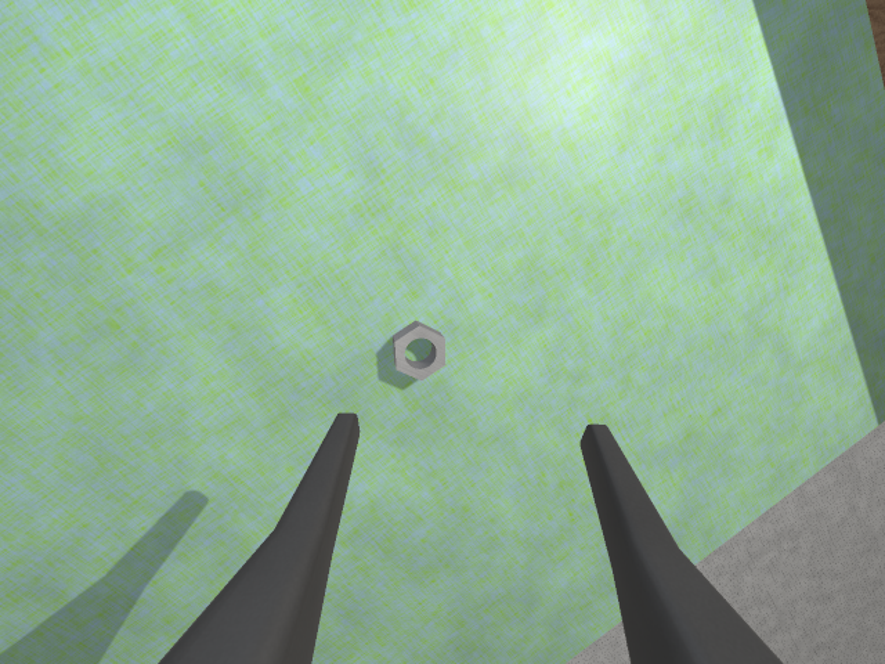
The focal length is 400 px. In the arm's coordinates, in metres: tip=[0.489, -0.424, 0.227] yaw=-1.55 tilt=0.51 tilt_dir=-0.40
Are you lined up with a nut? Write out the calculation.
Nut: at (429, 361)
Going straight down, the gripper lands at: (416, 335)
Gap right in the picture ≈ 0.008 m
Gap up in the picture ≈ -0.015 m
Picture right, in the arm's axes = (cos(yaw), sin(yaw)) = (cos(-1.55), sin(-1.55)) = (0.021, -1.000)
Picture up, in the arm's axes = (-sin(yaw), cos(yaw)) = (1.000, 0.021)
Move = gap right * picture right + gap up * picture up = 0.008 * (0.021, -1.000) + (-0.015) * (1.000, 0.021) = (-0.015, -0.008) m
Goal = tip + move = (0.489, -0.424) + (-0.015, -0.008) = (0.474, -0.432) m
Distance to move = sqrt((-0.015)^2 + (-0.008)^2) = 0.017 m
Lined up (within 0.02 m)? 0.017 < 0.02, so yes
